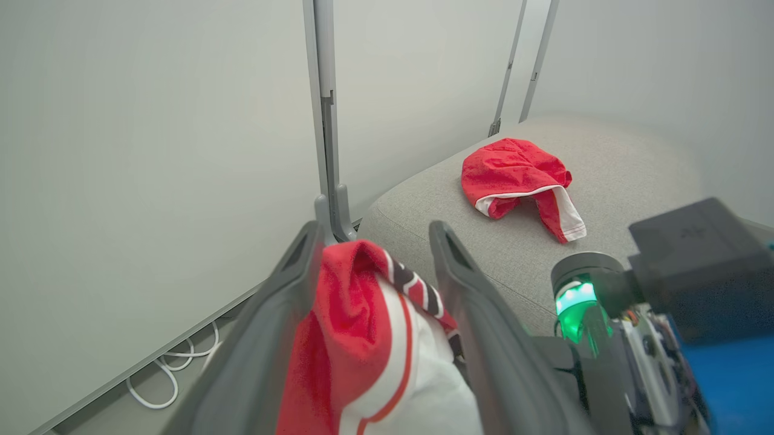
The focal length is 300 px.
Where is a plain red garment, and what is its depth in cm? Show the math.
Pixel: (514, 176)
Opposite edges: (463, 163), (571, 201)
Apparent span = √((571 - 463)² + (201 - 163)²) = 114 px
True span ≈ 20.3 cm
Distance = focal length · true span / apparent span = 300 · 20.3 / 114 = 53.4 cm
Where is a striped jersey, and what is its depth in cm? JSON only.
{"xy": [351, 327], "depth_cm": 10.1}
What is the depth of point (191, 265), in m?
0.584
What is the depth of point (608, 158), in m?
0.713
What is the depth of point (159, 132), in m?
0.459
